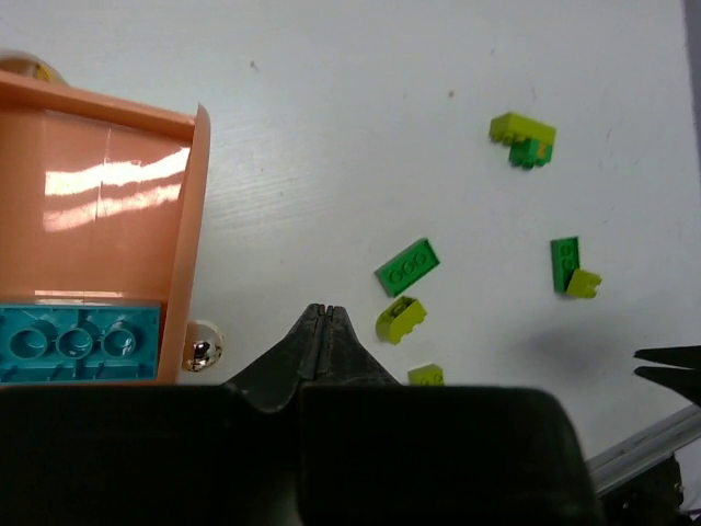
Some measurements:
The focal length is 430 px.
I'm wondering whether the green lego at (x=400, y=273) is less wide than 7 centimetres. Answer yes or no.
Yes.
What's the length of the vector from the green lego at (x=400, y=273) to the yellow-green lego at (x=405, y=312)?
About 4.3 centimetres.
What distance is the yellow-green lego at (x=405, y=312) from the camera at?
About 41.6 centimetres.
